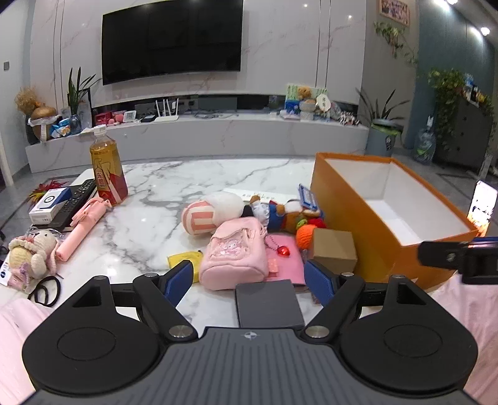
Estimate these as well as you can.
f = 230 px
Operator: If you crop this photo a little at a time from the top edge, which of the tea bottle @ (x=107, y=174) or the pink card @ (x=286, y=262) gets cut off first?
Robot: the tea bottle
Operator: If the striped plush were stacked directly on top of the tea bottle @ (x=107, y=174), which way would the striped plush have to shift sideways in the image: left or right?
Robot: left
